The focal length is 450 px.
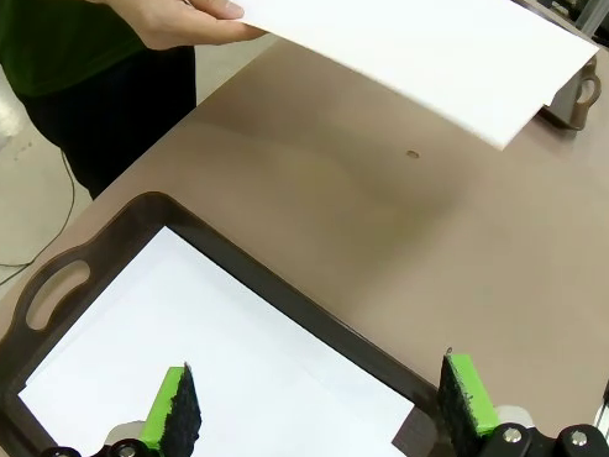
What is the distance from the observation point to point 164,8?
293 mm

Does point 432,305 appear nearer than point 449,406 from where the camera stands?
No

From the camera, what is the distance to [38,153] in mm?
1422

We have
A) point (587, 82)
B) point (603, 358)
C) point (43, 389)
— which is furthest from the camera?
point (587, 82)

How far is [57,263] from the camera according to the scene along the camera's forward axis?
37.3cm

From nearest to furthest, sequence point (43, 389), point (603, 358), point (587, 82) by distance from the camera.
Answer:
1. point (43, 389)
2. point (603, 358)
3. point (587, 82)

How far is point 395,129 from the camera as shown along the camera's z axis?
1.765ft

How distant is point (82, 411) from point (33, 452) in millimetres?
64

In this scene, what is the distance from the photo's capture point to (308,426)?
1.206 ft

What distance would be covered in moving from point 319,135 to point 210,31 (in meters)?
0.230

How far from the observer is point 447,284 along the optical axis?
1.494ft

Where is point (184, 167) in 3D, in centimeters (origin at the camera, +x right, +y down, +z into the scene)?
(-13.0, -6.7, 47.1)

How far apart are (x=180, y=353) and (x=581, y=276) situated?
47.5 centimetres

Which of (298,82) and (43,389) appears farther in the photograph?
(298,82)

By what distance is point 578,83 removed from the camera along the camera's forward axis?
65.1 cm

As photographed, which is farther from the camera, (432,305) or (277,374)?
(432,305)

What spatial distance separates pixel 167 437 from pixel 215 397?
0.287 meters

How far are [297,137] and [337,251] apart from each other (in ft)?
0.478

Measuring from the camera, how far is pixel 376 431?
37.3 centimetres

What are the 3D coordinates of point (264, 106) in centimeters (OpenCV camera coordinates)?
(-4.7, -14.7, 52.4)

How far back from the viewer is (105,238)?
1.313ft

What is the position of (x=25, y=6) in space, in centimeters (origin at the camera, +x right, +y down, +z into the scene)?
(-31.7, -25.5, 39.5)

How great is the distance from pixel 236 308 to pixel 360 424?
0.156 metres
